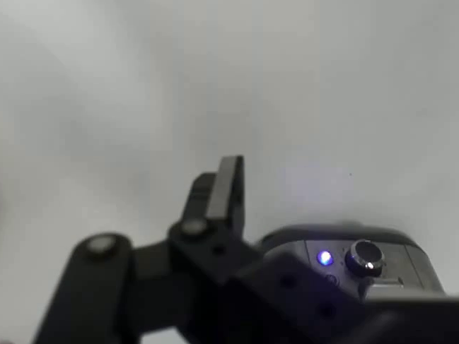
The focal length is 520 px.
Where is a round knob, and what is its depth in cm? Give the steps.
Position in the image: (365, 255)
Edges: (346, 258), (383, 258)
Size in the image = 383 − 346 = 37 px
Actual size ≈ 2.7 cm
Distance = focal length × actual size ÷ size in the image = 520 × 2.7 ÷ 37 = 37.9 cm
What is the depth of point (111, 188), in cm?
37.2
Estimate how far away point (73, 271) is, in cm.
10.1
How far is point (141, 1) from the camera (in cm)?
31.3
